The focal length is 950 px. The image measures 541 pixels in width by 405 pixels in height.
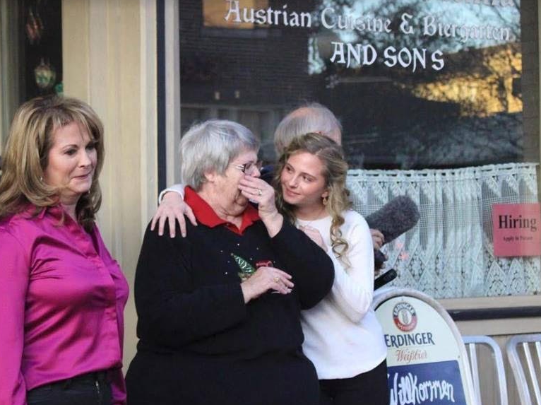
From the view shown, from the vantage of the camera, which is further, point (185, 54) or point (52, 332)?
point (185, 54)

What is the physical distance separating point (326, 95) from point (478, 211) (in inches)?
43.0

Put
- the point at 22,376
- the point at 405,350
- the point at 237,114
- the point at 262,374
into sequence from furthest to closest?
the point at 237,114 > the point at 405,350 > the point at 262,374 > the point at 22,376

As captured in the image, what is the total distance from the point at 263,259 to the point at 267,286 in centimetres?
18

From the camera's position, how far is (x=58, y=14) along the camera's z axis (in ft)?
14.8

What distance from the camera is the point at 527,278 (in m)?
5.41

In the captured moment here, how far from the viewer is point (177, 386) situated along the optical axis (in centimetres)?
296

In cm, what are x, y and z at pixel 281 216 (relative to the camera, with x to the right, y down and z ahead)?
(4, 5, 313)

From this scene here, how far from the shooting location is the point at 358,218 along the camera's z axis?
3.45m

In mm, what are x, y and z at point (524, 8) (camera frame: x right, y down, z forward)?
(1452, -1111, 5445)

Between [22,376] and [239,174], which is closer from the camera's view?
[22,376]

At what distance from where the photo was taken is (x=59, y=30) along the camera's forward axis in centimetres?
451

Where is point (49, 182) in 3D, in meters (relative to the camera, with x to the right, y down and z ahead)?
(-0.63, -0.06, 2.70)

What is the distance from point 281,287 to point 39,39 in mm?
2276

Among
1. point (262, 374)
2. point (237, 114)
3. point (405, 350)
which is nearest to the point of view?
point (262, 374)

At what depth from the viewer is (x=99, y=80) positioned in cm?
442

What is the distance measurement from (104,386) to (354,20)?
2998 millimetres

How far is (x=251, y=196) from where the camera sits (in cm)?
303

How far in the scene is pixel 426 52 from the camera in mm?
5281

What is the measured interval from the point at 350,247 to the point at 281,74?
181 centimetres

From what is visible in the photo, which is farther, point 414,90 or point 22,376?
point 414,90

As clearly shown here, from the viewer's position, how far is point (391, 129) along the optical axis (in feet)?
17.1

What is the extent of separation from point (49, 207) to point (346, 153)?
269 cm
